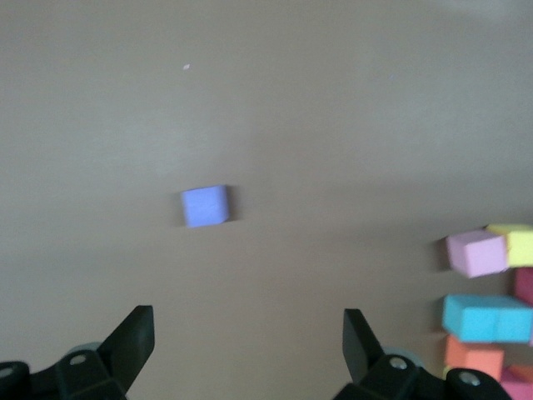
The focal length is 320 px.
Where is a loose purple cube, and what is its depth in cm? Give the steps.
Location: (206, 206)
Opposite edges: (202, 187), (208, 225)
Size in pixels = sqrt((208 - 202)^2 + (225 - 187)^2) = 38 px
Real size: about 6.3 cm
Distance from the camera = focal length * real size / size in pixels = 320 * 6.3 / 38 = 53.1 cm
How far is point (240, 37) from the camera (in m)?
0.554
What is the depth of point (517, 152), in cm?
57.1
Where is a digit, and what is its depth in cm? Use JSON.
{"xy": [375, 363], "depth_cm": 11.0}
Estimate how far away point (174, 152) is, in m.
0.583
